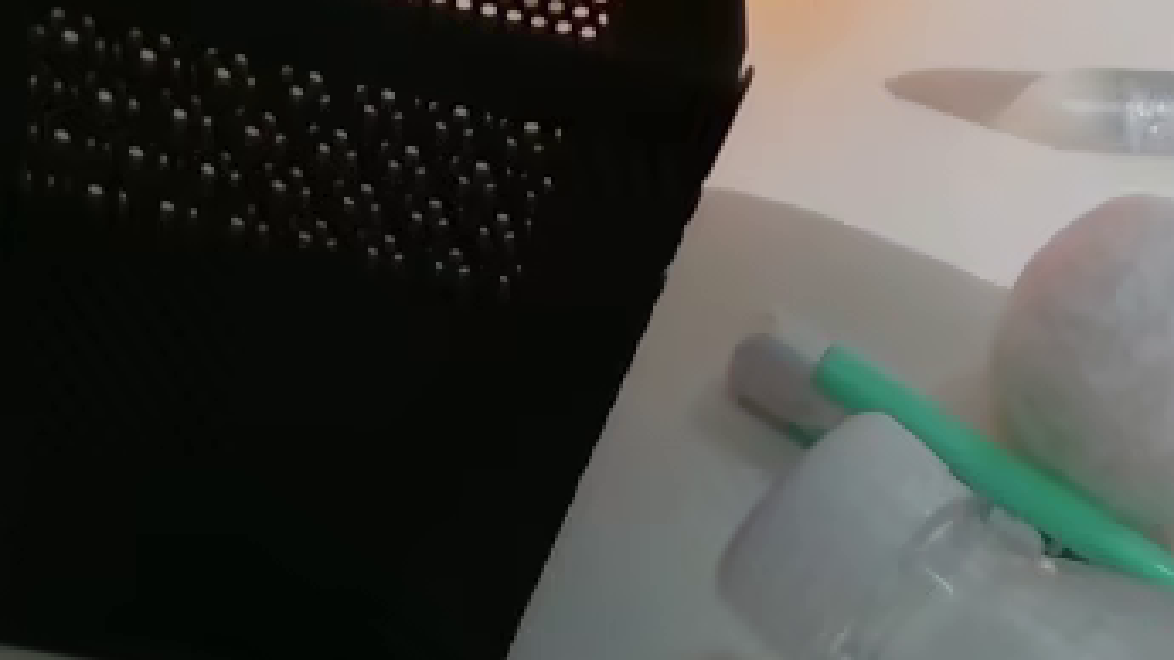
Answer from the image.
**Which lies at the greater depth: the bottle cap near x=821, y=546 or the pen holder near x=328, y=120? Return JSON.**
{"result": "bottle cap"}

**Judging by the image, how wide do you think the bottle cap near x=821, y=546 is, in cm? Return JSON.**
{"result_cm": 1.8}

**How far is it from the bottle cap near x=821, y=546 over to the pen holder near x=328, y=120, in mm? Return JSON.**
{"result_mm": 86}

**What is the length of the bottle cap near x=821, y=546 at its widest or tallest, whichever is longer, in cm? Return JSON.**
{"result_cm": 3.1}

